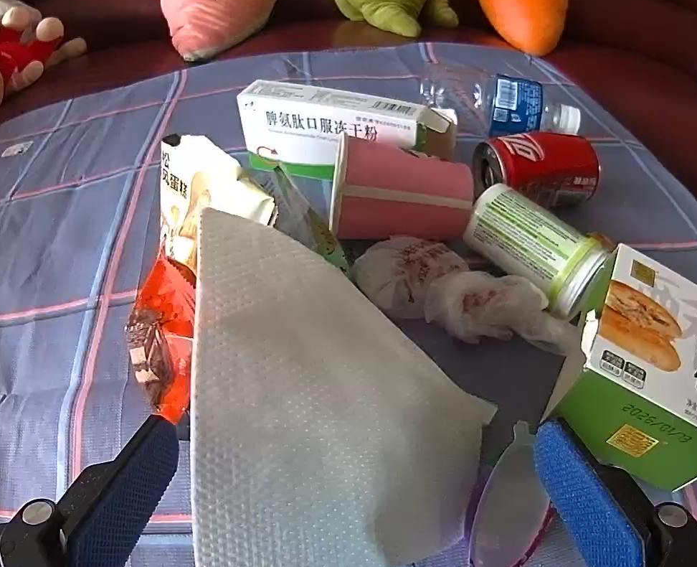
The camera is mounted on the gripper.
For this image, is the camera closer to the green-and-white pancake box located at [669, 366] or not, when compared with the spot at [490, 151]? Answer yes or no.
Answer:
Yes.
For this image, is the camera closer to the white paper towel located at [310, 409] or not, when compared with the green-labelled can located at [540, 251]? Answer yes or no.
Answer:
Yes.
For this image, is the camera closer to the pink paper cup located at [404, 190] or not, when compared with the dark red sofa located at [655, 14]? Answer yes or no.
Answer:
Yes.
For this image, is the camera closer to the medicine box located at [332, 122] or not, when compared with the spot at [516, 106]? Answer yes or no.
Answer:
Yes.
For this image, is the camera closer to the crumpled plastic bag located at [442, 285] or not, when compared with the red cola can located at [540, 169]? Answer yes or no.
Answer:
Yes.
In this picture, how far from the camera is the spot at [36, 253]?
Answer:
Looks like 0.306 m.
